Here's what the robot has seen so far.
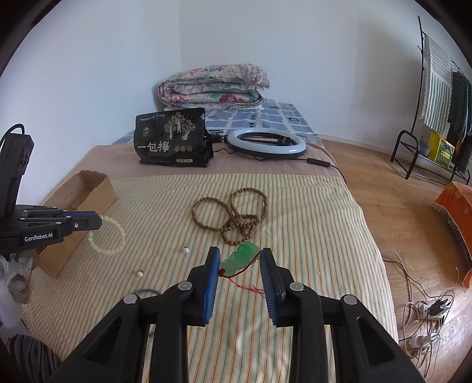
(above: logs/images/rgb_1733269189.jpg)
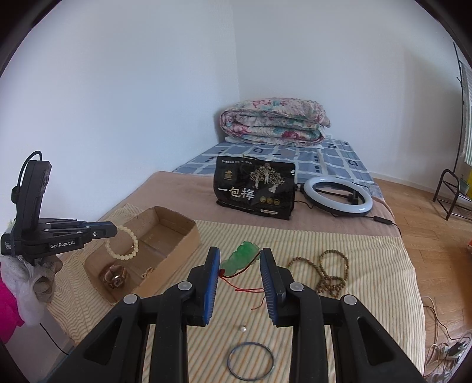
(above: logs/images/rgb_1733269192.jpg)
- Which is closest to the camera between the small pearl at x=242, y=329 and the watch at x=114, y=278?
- the small pearl
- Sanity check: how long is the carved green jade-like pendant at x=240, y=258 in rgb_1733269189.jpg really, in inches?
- around 1.3 inches
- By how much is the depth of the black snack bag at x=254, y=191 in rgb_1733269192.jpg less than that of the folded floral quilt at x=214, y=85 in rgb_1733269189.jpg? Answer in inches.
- 19.1 inches
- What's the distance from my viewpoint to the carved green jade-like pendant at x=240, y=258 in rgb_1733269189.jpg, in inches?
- around 4.8 inches
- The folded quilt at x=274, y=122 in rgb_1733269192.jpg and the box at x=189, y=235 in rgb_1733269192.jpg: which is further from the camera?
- the folded quilt
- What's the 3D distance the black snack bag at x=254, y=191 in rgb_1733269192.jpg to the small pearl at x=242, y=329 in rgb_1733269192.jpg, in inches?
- around 13.7 inches
